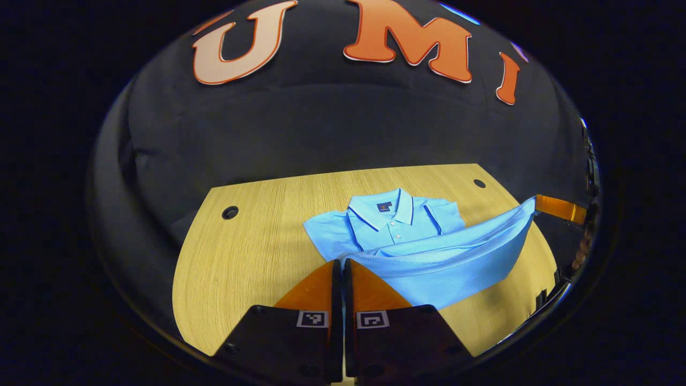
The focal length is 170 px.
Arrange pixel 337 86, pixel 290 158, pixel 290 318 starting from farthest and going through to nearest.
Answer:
pixel 290 158 → pixel 337 86 → pixel 290 318

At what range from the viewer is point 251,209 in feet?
1.424

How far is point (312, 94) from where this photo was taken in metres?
0.349

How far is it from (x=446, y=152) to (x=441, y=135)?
94 mm

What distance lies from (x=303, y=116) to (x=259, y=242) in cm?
37.1

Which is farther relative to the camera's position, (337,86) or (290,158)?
(290,158)

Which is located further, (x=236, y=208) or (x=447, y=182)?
(x=447, y=182)

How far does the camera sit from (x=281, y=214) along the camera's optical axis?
41.9cm

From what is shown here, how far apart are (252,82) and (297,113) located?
164 millimetres

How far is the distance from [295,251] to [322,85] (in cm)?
44.0

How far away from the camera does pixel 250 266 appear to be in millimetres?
300

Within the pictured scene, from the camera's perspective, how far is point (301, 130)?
0.424 metres

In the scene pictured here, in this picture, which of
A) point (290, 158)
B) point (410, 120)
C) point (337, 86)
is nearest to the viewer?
point (337, 86)

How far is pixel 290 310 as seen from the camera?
0.064 m

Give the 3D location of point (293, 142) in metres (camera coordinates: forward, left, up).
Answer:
(0.452, 0.137, 0.176)

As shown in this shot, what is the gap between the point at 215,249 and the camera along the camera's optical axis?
1.054 feet

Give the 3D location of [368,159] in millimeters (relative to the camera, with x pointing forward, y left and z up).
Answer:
(531, -86, 137)

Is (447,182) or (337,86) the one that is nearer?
(337,86)

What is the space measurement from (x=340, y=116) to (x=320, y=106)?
6.0cm

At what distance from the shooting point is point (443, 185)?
0.503 metres

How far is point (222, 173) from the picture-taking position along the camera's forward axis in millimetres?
484

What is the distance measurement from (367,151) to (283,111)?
0.281 meters

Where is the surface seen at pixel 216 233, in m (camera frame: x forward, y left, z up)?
(0.360, 0.336, -0.110)
